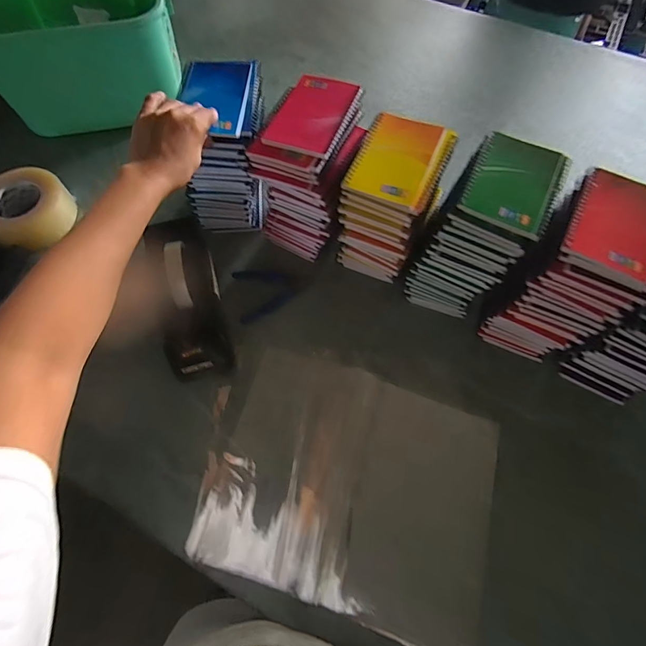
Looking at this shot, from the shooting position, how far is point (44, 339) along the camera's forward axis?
26.2 cm

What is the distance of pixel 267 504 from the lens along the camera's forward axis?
1.490ft

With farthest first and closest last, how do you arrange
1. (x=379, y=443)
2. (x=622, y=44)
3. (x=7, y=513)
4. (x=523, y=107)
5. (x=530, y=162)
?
(x=622, y=44), (x=523, y=107), (x=379, y=443), (x=530, y=162), (x=7, y=513)

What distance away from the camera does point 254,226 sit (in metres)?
0.610

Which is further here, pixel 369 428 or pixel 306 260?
pixel 306 260

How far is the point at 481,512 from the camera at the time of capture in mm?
471

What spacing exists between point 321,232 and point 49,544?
1.369 ft

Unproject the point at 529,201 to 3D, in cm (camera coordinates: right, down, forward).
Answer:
(21.8, -13.1, 40.9)

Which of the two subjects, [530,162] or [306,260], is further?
[306,260]

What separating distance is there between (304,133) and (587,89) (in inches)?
29.43

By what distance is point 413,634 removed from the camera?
17.18 inches

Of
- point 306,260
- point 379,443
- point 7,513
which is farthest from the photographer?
point 306,260

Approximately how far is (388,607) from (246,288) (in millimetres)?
429

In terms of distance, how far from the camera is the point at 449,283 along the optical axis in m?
0.518

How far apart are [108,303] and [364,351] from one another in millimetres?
322

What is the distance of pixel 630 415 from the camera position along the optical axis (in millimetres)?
519

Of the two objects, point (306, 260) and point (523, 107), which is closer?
point (306, 260)

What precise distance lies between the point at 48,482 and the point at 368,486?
0.360 m

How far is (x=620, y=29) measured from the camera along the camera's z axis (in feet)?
6.133

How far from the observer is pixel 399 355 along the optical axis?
0.539 meters

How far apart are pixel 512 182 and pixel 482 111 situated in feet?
1.564

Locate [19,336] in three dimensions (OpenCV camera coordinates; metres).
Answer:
(-0.208, 0.009, 0.252)

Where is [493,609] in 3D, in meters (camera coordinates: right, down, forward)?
(0.182, 0.307, 0.441)
